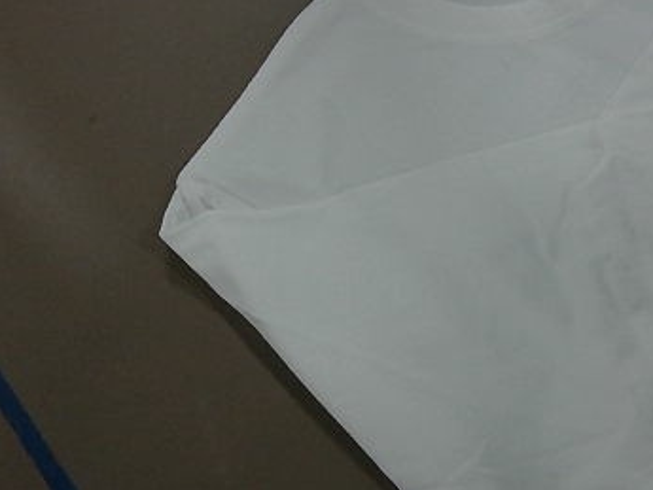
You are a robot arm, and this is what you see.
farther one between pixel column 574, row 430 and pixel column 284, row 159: pixel column 284, row 159
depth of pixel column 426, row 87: 48.7 cm
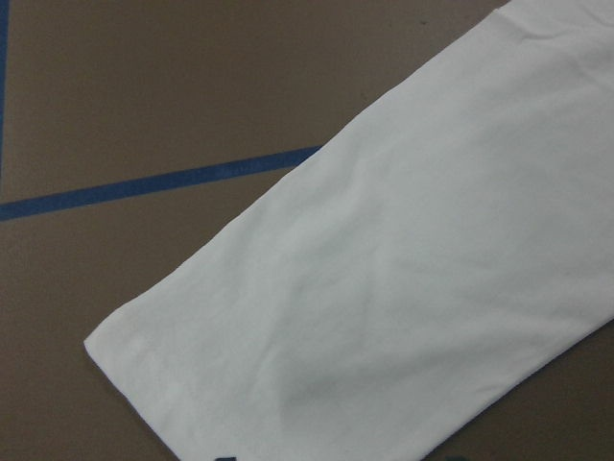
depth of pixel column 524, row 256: 21.6 cm
